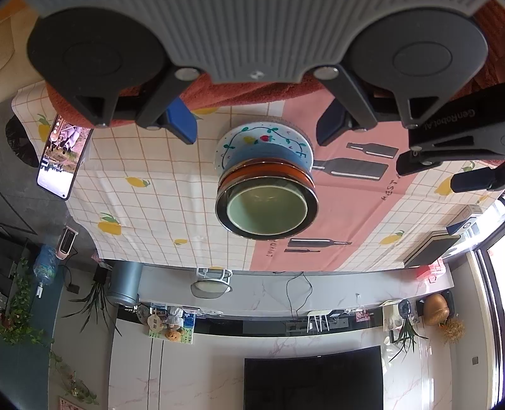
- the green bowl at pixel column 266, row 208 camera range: 32.8 cm.
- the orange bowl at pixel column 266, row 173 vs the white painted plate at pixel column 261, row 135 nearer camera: The orange bowl.
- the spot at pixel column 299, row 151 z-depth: 33.4 cm.
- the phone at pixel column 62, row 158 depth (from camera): 27.4 cm.
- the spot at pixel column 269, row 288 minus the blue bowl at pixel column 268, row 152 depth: 150.2 cm.
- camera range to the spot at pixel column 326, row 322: 182.1 cm.
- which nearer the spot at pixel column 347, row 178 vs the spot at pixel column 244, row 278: The spot at pixel column 347, row 178.
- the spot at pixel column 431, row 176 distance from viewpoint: 39.9 cm.
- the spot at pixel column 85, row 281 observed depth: 182.8 cm.
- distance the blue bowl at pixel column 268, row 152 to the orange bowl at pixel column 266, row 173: 3.6 cm.
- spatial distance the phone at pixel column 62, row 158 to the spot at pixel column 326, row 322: 214.4 cm.
